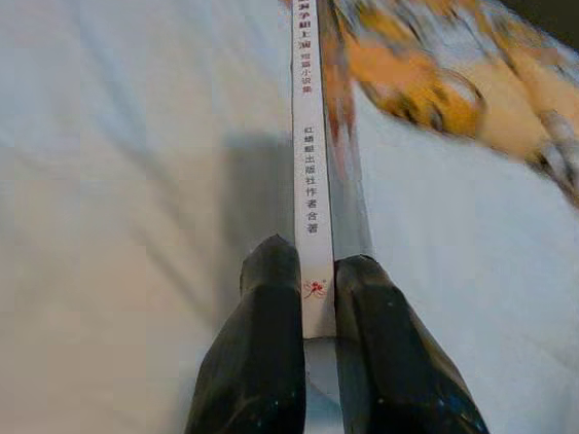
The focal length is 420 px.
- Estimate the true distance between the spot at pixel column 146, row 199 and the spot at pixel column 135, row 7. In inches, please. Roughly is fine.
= 9
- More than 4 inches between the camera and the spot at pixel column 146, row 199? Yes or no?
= yes
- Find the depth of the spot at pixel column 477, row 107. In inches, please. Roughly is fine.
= 17
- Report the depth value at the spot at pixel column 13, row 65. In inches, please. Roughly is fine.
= 11
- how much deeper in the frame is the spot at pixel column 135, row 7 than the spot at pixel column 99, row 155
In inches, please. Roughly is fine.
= 5
